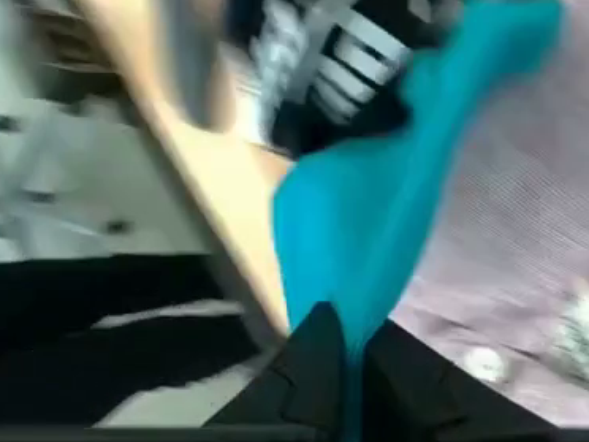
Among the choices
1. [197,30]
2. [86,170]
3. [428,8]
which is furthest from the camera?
[86,170]

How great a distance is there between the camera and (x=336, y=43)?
0.183 metres

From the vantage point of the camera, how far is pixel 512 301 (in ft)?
0.553

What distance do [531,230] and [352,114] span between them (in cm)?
7.4

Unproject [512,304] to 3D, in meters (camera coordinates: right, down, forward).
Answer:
(0.072, 0.028, 0.169)

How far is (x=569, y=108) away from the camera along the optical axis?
0.149m

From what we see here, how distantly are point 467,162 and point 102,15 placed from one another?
0.832 ft

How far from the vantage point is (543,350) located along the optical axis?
167 mm

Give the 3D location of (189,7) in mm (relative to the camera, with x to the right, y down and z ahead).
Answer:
(-56, -112, 272)

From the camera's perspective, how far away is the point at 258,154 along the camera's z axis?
0.909 ft

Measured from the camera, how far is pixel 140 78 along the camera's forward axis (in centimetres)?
30.9

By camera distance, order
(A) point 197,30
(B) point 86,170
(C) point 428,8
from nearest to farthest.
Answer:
1. (C) point 428,8
2. (A) point 197,30
3. (B) point 86,170

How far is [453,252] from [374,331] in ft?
0.316

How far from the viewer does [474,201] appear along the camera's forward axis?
168mm

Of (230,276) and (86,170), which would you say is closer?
(230,276)

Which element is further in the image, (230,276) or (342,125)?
(230,276)

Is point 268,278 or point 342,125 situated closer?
point 342,125

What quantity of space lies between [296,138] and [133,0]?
16.3 centimetres

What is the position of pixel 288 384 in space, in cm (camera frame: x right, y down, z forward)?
(-0.1, 2.2, 6.8)

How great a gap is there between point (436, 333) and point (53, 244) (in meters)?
1.851

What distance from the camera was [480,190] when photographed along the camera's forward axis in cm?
16.6

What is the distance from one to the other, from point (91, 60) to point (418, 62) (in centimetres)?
21.2

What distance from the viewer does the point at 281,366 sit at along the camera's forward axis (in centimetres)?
7.4
